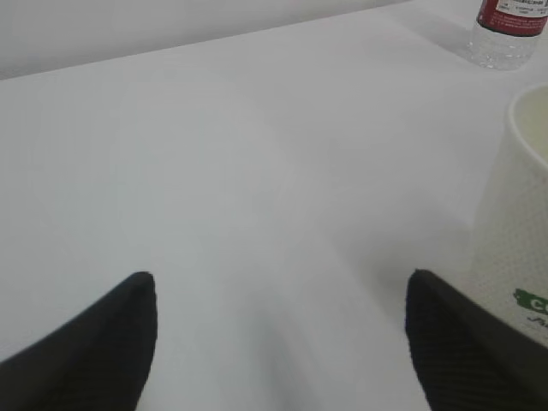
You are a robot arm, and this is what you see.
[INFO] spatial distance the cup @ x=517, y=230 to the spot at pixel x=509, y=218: 0.005 m.
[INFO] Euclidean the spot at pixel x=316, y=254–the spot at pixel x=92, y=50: 0.328 m.
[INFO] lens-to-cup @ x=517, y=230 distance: 0.162 m.
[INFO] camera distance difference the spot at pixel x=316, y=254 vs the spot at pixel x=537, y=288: 0.091 m.
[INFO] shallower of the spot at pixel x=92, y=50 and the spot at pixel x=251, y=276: The spot at pixel x=251, y=276.
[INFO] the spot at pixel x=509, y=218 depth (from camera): 0.165 m.
